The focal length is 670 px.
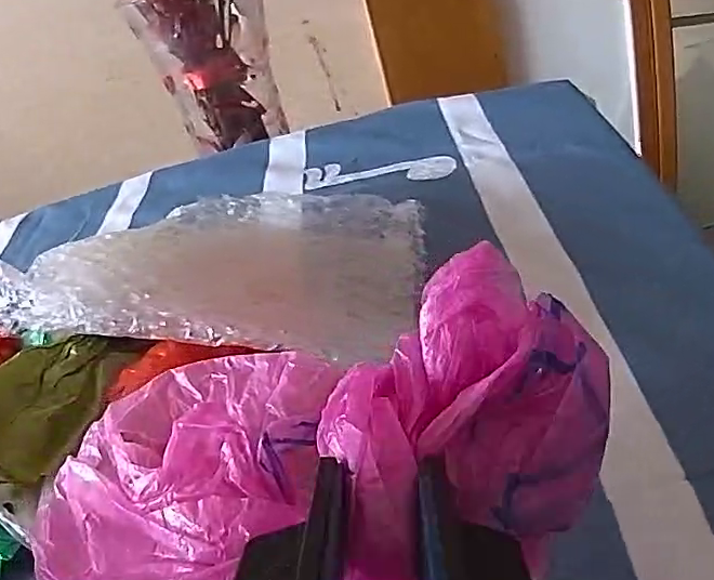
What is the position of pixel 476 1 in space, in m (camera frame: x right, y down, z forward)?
(0.152, -0.376, 0.804)

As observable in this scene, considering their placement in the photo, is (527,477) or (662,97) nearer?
(527,477)

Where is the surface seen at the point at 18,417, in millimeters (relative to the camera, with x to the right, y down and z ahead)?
(-136, 50, 241)

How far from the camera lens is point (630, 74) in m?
0.879

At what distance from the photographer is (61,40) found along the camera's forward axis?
2.695ft

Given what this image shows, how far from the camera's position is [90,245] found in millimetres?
294

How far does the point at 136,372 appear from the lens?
25.4 centimetres

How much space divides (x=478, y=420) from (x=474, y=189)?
273 millimetres

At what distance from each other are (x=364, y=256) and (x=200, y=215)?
0.277 ft

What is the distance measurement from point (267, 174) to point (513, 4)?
54.6cm

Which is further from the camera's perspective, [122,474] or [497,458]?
[122,474]

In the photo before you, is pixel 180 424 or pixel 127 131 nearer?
pixel 180 424

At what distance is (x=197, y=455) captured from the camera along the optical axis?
6.41 inches

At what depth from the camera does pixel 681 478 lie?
195mm

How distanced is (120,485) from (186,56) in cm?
44.9

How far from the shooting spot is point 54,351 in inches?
10.42

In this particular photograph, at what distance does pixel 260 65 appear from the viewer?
1.857 ft

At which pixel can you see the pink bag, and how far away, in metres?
[471,387], 0.124 metres
